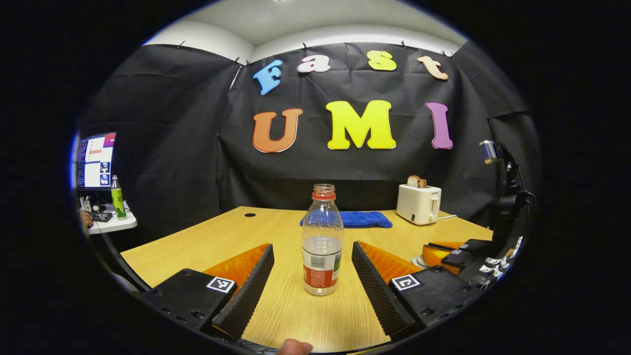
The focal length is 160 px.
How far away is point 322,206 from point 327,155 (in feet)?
1.98

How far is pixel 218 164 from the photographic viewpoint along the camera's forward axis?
34.31 inches

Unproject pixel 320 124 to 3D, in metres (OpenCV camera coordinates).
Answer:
(0.033, -0.339, 0.772)

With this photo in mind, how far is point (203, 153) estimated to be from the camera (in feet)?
2.54

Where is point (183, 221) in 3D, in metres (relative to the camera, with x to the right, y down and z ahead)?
(-0.758, 0.261, 0.647)

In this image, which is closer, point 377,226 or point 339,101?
point 377,226

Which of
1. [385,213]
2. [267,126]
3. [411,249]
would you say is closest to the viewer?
[411,249]

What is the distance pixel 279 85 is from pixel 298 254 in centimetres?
106.2

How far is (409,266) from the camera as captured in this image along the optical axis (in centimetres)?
8.4

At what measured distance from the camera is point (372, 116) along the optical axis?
70.2 centimetres

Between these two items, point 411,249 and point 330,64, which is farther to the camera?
point 330,64

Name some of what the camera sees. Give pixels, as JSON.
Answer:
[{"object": "monitor", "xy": [94, 160]}]

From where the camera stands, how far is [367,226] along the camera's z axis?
531mm

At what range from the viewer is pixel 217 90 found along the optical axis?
77.2 cm

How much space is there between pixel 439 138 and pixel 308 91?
79.9 centimetres

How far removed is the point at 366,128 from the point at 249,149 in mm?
659

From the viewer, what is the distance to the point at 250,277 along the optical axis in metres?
0.08

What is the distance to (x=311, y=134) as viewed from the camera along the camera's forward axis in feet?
2.57
